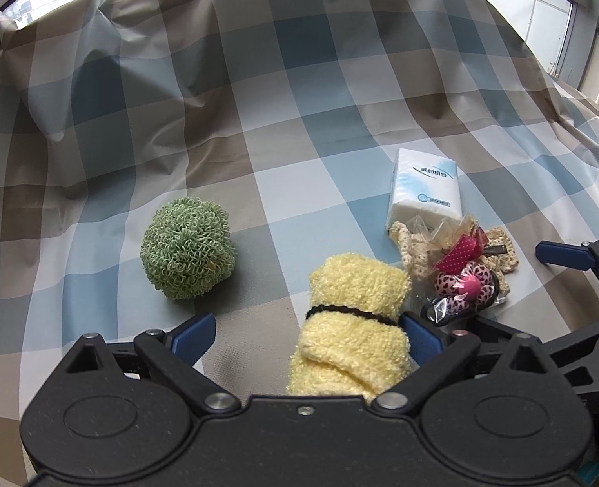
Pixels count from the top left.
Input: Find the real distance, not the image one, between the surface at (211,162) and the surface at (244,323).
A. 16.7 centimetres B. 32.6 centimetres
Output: A. 16.7 centimetres
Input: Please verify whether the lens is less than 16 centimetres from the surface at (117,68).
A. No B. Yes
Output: A. No
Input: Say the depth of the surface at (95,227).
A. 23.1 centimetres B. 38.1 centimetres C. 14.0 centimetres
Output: A. 23.1 centimetres
